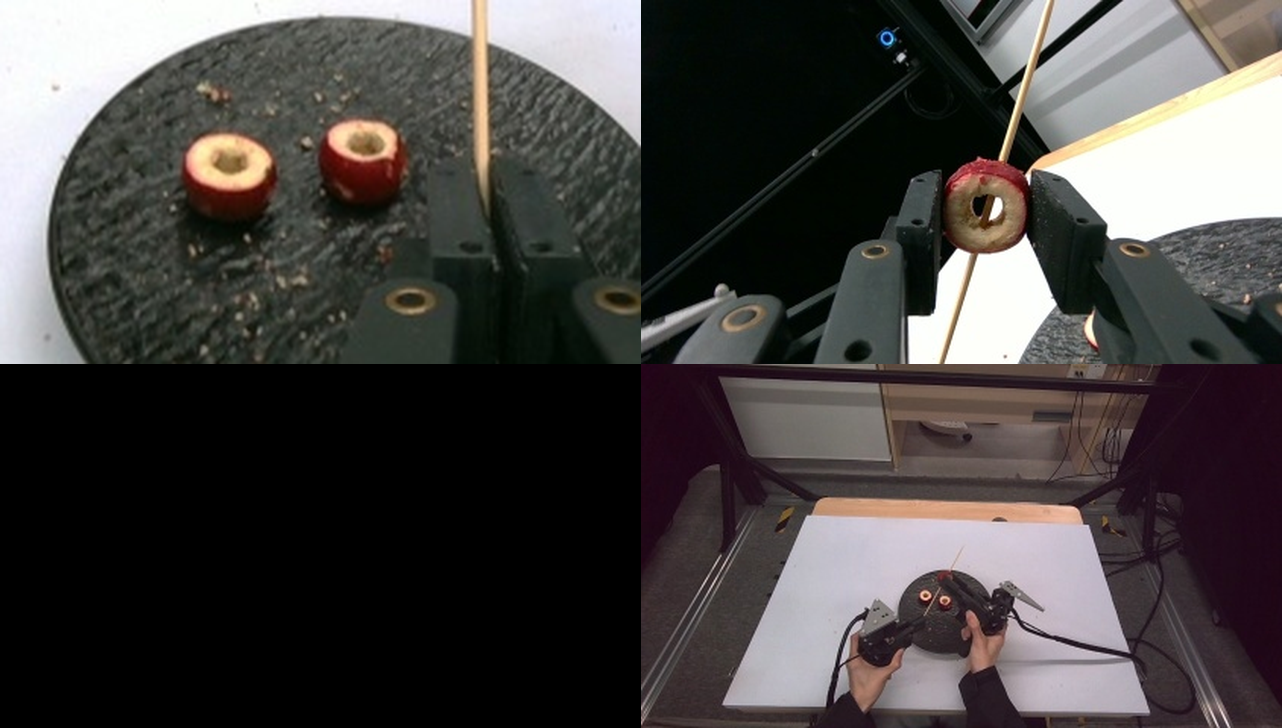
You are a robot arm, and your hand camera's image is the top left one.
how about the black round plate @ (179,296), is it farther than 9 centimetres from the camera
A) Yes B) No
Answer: A
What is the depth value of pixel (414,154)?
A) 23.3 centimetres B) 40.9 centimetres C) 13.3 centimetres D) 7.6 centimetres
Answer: A
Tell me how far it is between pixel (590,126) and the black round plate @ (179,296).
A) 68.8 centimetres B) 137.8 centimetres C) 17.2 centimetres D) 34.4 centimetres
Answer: C
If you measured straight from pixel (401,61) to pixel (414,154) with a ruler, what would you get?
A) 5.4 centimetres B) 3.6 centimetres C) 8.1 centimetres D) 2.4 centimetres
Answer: A
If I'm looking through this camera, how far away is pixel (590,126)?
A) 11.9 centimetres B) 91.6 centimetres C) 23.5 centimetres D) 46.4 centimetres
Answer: C
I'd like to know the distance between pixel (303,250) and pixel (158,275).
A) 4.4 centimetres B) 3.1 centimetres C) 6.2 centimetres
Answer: A
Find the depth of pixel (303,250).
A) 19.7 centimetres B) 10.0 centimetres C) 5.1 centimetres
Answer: A
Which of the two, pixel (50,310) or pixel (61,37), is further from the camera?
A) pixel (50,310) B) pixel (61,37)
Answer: B
